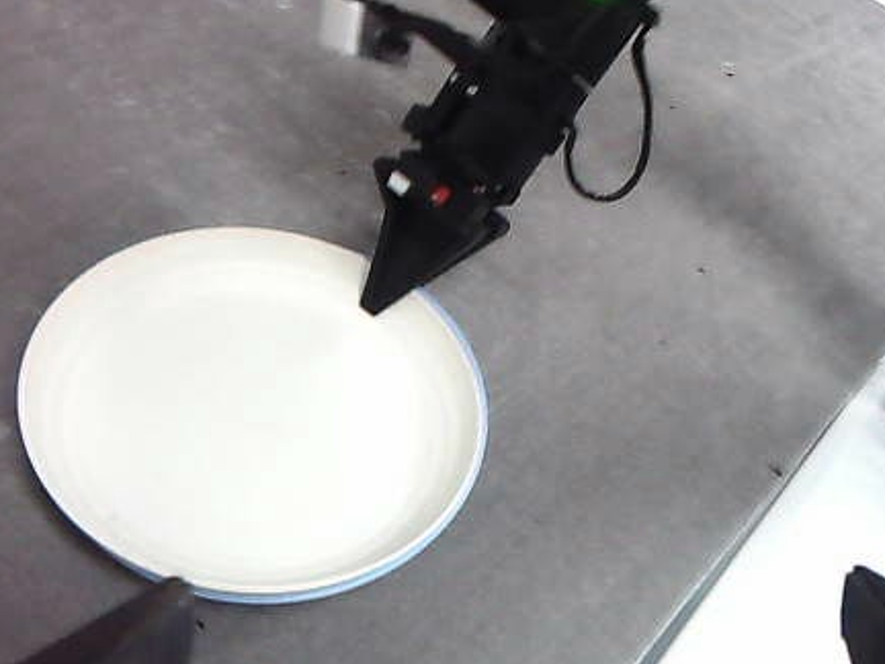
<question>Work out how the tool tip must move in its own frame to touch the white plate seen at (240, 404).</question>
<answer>left: 5.7 in, down: 4.3 in, forward: 13.1 in</answer>
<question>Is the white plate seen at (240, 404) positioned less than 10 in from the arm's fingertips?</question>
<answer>no</answer>
